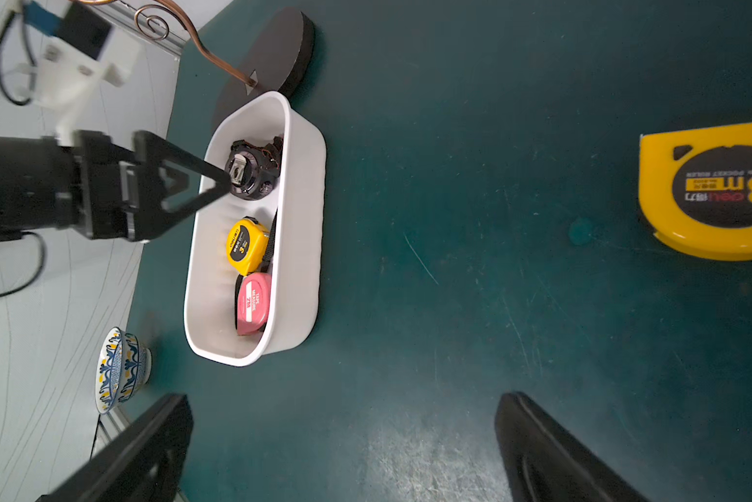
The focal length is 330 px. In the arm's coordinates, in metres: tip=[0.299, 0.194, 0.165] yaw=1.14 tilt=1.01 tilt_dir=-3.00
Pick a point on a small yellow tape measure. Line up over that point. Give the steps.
Small yellow tape measure: at (249, 237)
Spot straight below the gripper: (497, 383)
Error right in the image ≈ -0.241 m
Error up in the image ≈ 0.132 m
Image right, in the arm's axes = (cos(yaw), sin(yaw)) = (cos(1.14), sin(1.14)) = (0.418, 0.909)
Image up, in the arm's axes = (-sin(yaw), cos(yaw)) = (-0.909, 0.418)
Move = error right * image right + error up * image up = -0.241 * (0.418, 0.909) + 0.132 * (-0.909, 0.418) = (-0.221, -0.164) m
New position = tip + move = (0.299, 0.194) + (-0.221, -0.164) = (0.078, 0.030) m
Distance to move = sqrt((-0.221)^2 + (-0.164)^2) = 0.275 m
Lined up before moving (within 0.02 m)? 0.275 >= 0.02, so no
